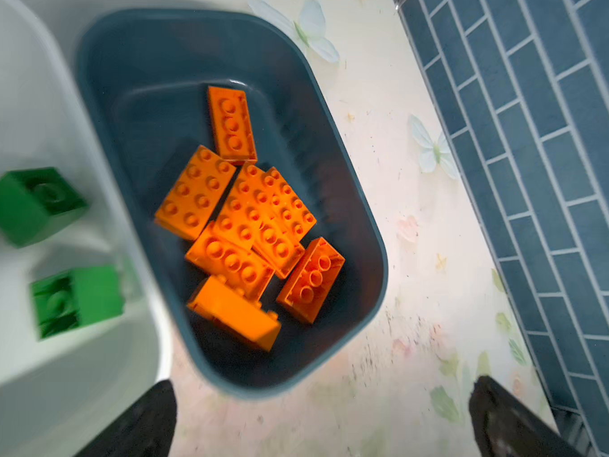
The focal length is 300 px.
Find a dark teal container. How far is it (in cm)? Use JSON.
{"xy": [152, 57], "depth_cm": 22.0}
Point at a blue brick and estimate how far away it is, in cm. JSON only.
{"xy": [589, 111], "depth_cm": 38.8}
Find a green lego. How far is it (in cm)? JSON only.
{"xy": [29, 203], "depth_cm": 16.9}
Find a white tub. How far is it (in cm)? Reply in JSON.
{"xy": [20, 396], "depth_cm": 17.0}
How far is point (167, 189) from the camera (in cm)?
23.3
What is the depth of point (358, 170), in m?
0.353
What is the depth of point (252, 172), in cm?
26.0
